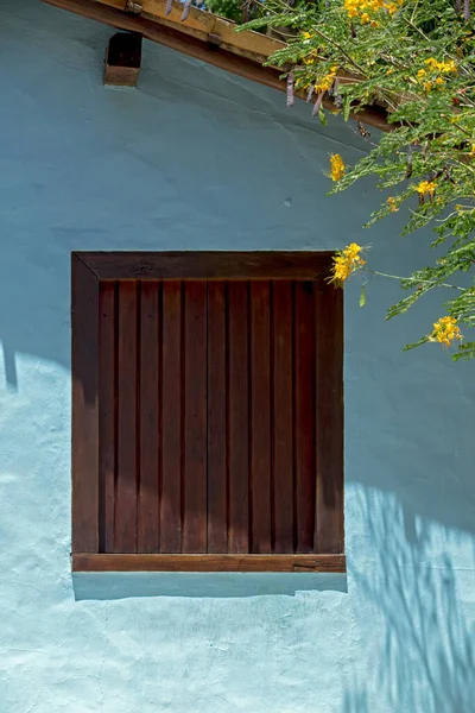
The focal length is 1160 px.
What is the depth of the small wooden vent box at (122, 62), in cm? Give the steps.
Endpoints: (125, 31), (120, 86)
Physical size ≈ 25.1 cm
Size in the image = √((125 - 120)² + (86 - 31)²) = 55 px
Distance = focal length · physical size / size in the image = 1160 · 25.1 / 55 = 529.4 cm
